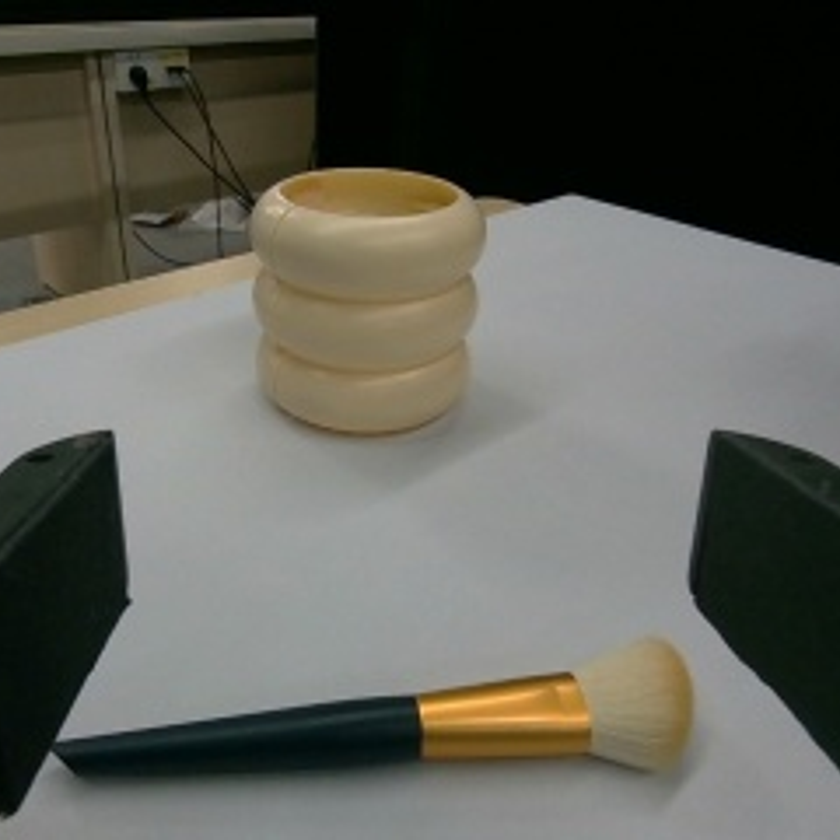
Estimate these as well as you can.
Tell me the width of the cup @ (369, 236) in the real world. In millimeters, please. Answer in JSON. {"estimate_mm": 97}
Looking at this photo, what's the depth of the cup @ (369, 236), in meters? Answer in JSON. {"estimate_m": 0.296}
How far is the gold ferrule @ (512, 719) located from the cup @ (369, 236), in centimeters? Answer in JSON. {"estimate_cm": 18.2}
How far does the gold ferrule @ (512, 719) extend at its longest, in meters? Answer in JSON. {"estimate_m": 0.045}
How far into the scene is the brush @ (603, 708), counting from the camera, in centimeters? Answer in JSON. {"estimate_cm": 20.0}
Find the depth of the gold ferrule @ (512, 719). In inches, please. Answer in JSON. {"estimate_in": 7.8}
